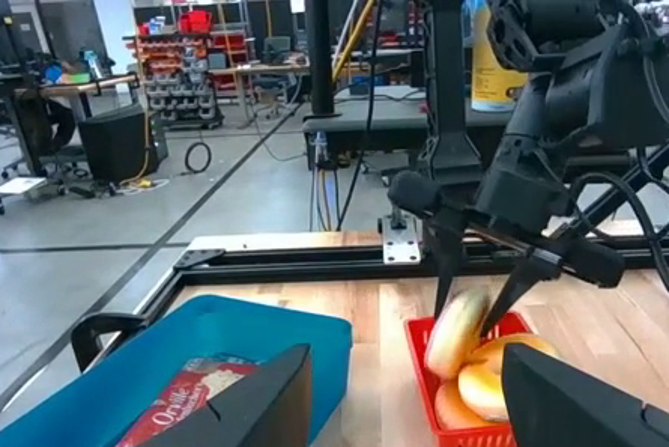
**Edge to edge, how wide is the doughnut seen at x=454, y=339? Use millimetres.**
38

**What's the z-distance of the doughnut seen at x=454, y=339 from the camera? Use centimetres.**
40.8

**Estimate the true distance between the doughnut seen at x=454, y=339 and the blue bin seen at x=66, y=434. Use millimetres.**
321

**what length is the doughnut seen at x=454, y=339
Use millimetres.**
84

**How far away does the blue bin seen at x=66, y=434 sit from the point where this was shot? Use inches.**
15.1

